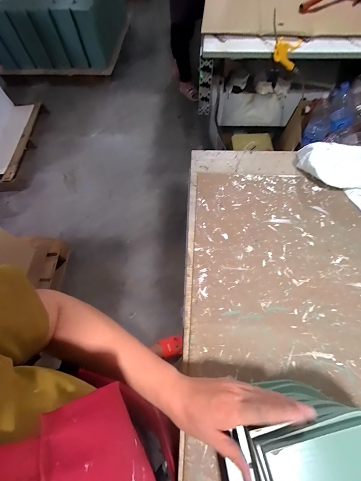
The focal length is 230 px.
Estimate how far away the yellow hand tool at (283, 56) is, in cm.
80.0
